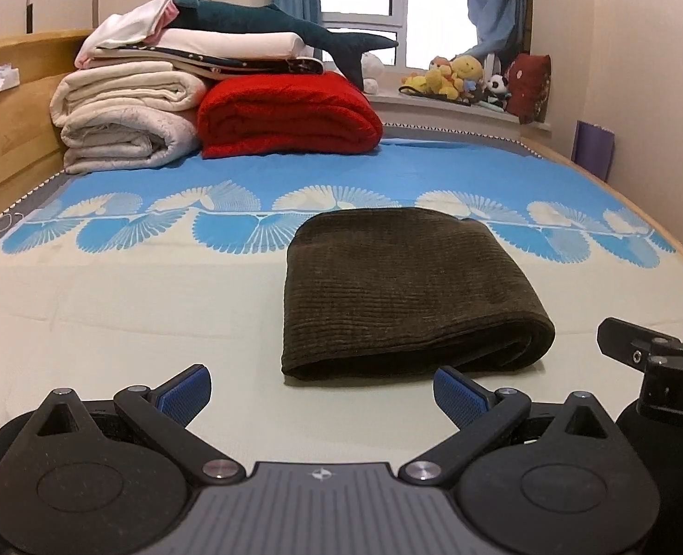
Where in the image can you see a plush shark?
(260, 23)

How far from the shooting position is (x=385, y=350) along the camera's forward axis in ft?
1.06

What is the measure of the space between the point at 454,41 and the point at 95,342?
2.52 metres

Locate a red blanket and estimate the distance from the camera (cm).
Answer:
(288, 115), 94.4 cm

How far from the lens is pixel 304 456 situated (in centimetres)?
27.8

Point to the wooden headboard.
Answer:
(6, 129)

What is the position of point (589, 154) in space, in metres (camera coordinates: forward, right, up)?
(1.212, 1.147, 0.569)

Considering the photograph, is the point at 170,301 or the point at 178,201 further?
the point at 178,201

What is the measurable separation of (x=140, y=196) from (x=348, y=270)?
0.66 metres

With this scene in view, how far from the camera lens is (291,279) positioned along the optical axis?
15.62 inches

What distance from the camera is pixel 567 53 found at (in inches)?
45.99

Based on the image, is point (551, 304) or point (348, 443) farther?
point (551, 304)

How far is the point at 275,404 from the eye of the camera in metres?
0.32

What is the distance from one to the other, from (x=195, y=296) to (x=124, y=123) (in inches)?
32.43

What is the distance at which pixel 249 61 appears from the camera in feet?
3.05

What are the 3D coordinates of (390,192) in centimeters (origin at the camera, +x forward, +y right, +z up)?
(79.3, 11.7, 20.0)

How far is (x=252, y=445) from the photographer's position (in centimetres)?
28.3

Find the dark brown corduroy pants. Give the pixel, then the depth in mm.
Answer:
(404, 291), 384 mm

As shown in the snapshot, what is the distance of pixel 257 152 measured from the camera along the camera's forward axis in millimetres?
1008

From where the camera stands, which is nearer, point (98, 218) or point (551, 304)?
point (551, 304)

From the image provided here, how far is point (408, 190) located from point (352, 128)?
1.074 ft
